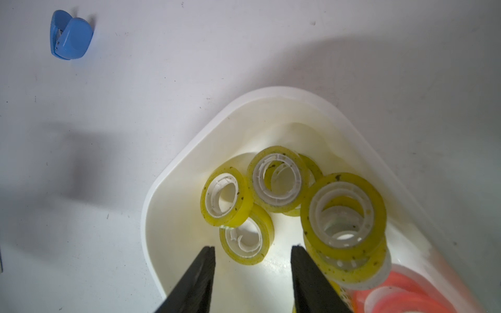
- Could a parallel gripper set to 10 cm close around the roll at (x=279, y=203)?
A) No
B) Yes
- B)
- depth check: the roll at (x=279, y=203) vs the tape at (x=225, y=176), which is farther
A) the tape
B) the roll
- A)
